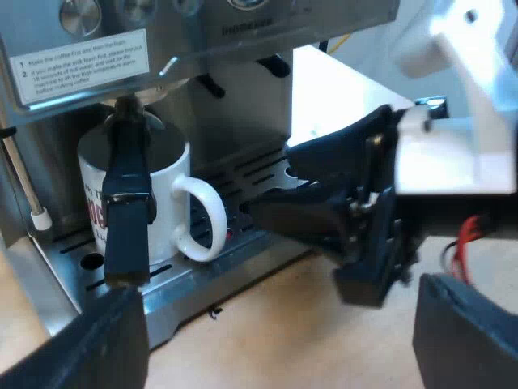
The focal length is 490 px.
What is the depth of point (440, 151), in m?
0.23
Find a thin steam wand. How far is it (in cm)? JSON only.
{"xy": [22, 168], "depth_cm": 35.6}
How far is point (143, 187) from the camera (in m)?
0.26
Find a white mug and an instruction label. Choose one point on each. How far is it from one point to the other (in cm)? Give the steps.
White mug: pixel (167, 194), depth ~ 35.8 cm
Instruction label: pixel (81, 65), depth ~ 24.6 cm
Gap in the image plane ~ 6.5 cm
Depth gap = 35.8 - 24.6 = 11.2 cm
Straight-line distance = sqrt(gap in the image plane**2 + depth gap**2) = sqrt(6.5**2 + 11.2**2) = 12.9 cm
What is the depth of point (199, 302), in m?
0.40
